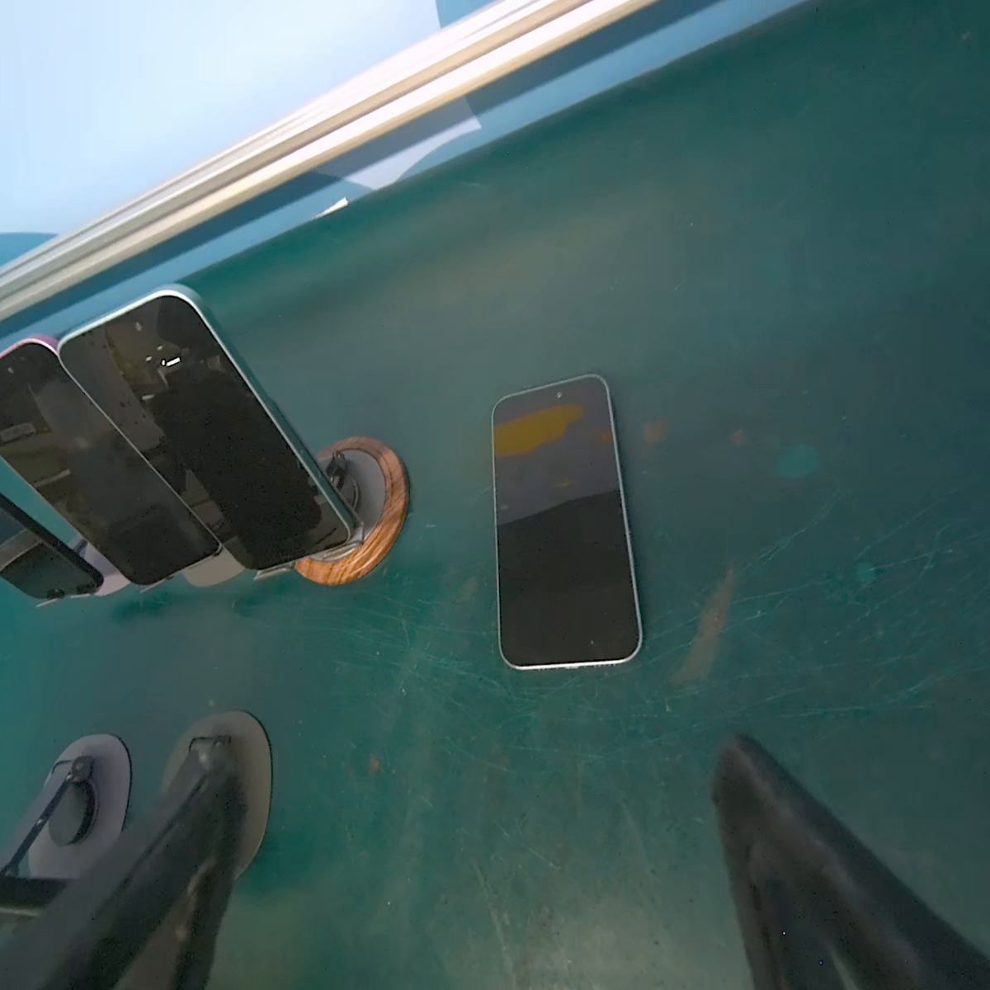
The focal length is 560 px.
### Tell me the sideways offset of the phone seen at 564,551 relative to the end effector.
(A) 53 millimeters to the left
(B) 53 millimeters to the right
B

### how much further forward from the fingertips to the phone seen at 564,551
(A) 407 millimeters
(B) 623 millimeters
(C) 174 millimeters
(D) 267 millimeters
C

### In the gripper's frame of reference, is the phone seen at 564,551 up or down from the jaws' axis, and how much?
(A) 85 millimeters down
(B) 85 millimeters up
A

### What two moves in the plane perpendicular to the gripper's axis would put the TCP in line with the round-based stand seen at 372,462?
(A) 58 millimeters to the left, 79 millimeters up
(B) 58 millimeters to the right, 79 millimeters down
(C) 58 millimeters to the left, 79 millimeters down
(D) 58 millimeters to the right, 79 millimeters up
C

